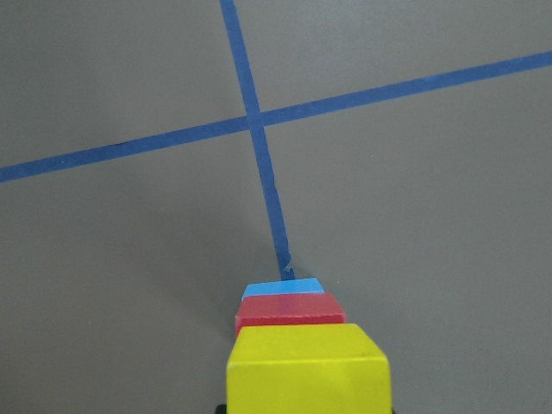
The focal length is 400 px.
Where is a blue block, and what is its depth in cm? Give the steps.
Pixel: (309, 285)
Edge pixels: (244, 291), (320, 285)
Size in the image = sqrt((320 - 244)**2 + (291 - 285)**2) = 76 px
Real size ~ 4.8 cm
Distance = focal length * real size / size in the image = 400 * 4.8 / 76 = 25.3 cm
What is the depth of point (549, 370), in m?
0.276
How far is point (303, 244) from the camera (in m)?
0.278
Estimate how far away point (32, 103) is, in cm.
27.9
